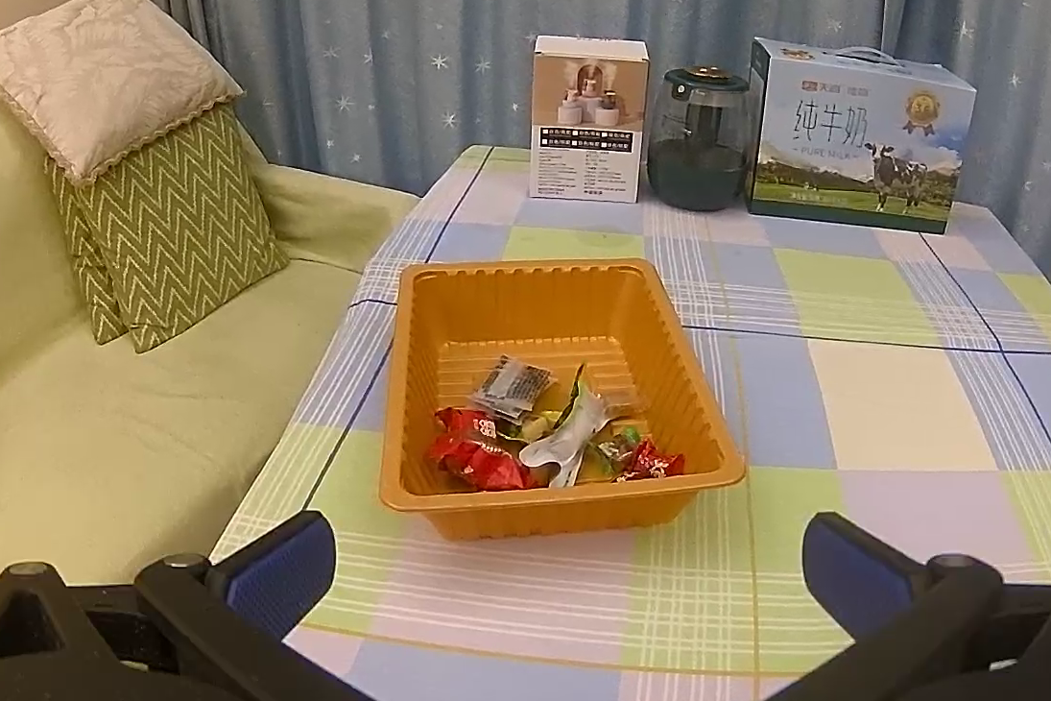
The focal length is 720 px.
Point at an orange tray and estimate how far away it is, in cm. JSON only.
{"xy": [553, 314], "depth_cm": 61.9}
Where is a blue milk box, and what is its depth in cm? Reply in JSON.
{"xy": [863, 136], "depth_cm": 80.0}
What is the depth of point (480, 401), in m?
0.508
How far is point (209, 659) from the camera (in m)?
0.067
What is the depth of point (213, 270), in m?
1.216
